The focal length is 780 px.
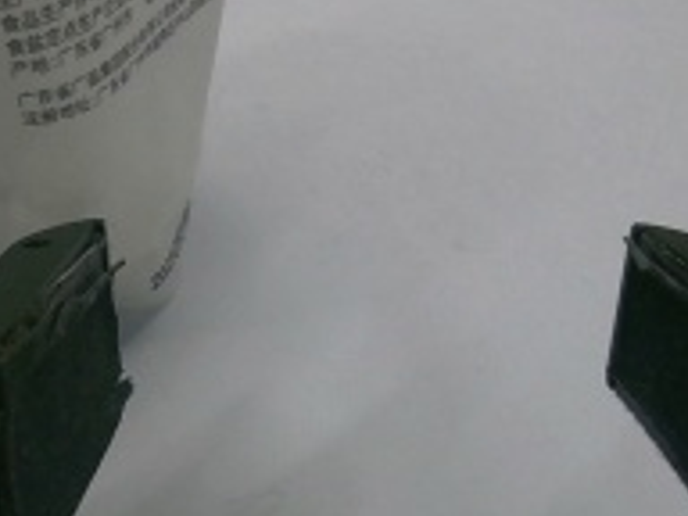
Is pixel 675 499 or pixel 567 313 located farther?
pixel 567 313

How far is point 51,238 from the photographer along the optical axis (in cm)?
9.4

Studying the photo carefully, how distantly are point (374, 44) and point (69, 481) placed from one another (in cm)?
15.9

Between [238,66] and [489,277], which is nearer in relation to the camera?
[489,277]

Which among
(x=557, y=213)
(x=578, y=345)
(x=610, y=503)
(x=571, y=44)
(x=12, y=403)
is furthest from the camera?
(x=571, y=44)

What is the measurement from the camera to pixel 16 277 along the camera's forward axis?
8.4cm

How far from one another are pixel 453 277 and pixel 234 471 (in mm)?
64

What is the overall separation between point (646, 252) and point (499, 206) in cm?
8.7

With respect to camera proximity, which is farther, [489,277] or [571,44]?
[571,44]

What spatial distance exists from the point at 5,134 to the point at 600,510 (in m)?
0.118

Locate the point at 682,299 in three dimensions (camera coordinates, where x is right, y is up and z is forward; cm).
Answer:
(3.9, -0.5, 9.0)

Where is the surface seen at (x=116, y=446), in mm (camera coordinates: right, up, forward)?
(-39, -32, 130)

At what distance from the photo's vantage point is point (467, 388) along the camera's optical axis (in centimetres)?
15.0

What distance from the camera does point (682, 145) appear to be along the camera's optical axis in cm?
21.2

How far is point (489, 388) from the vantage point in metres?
0.151

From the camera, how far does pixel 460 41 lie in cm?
22.3

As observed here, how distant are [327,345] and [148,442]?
0.127 feet

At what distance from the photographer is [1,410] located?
2.74 inches

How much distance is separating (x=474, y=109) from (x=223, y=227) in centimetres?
7.9

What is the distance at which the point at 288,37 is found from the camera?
210 mm

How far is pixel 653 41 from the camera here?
9.51 inches

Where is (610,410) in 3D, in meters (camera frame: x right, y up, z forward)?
(0.052, -0.030, 0.153)

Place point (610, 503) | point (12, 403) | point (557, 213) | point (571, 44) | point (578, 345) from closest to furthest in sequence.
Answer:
point (12, 403) → point (610, 503) → point (578, 345) → point (557, 213) → point (571, 44)
